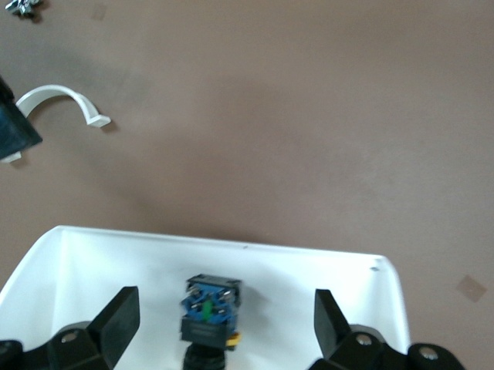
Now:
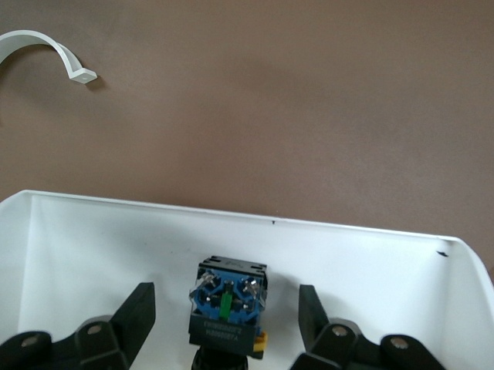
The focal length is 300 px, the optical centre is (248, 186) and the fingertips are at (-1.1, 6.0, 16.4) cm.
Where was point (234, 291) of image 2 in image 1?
[213, 300]
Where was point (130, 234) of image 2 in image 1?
[136, 259]
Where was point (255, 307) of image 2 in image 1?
[229, 312]
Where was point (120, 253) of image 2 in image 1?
[129, 275]
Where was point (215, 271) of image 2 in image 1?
[200, 285]
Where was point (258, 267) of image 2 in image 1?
[232, 282]
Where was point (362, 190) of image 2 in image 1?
[342, 213]
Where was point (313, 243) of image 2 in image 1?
[276, 263]
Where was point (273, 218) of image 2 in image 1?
[245, 244]
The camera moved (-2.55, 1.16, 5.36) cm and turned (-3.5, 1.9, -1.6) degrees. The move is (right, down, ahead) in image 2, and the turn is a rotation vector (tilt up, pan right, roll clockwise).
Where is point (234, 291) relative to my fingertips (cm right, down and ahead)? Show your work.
Match in image 1: (213, 300)
Lens distortion: small
With the camera's turn undone = (213, 300) rotated by (3.5, -1.9, 1.6) degrees = (201, 279)
Parallax in x = 201 - 234 = -33 px
Pixels from centre = 201 - 248 = -47 px
Depth = (focal length * move right - pixels from centre * move ahead) / parallax = (300 * (-2.55) - (-47) * 5.36) / (-33) = (-765 - (-251.92)) / (-33) = -513.08 / (-33) = 15.5 cm
Right of the camera = (x - centre x) * depth / focal length = (234 - 248) * 15.5 / 300 = -0.7 cm
Down from the camera = (y - centre y) * depth / focal length = (291 - 186) * 15.5 / 300 = 5.4 cm
From the fingertips = (right, down, depth) - fingertips = (-0.7, 5.4, 15.5) - (-1.1, 6.0, 16.4) = (0.4, -0.6, -0.9) cm
Would closing now pinch that exact spot? yes
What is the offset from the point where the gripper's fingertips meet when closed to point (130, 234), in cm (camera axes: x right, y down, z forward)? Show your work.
Match in image 1: (136, 259)
Lens distortion: small
With the camera's turn undone = (136, 259) rotated by (3.5, -1.9, 1.6) degrees = (124, 237)
Parallax in x = 124 - 130 = -6 px, too small to triangulate
Estimated depth ≈ 18.4 cm
Right of the camera = (x - centre x) * depth / focal length = (130 - 248) * 18.4 / 300 = -7.2 cm
Down from the camera = (y - centre y) * depth / focal length = (234 - 186) * 18.4 / 300 = 2.9 cm
From the fingertips = (right, down, depth) - fingertips = (-7.2, 2.9, 18.4) - (-1.1, 6.0, 16.4) = (-6.1, -3.1, 2.0) cm
Would closing now pinch that exact spot? no
